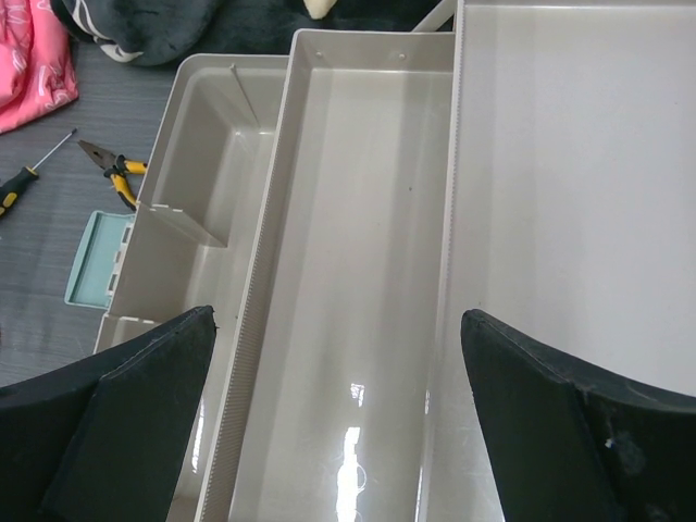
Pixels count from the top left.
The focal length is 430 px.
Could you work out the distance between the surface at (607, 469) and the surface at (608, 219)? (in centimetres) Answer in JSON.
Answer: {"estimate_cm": 20.8}
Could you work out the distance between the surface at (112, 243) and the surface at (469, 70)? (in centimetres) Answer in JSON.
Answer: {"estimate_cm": 32.9}
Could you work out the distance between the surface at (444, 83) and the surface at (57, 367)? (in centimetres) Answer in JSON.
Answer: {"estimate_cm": 48.5}
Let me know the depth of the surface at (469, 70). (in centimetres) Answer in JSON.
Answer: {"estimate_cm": 27.3}
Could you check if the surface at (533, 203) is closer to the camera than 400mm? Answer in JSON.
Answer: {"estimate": true}
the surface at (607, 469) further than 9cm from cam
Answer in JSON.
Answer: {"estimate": false}
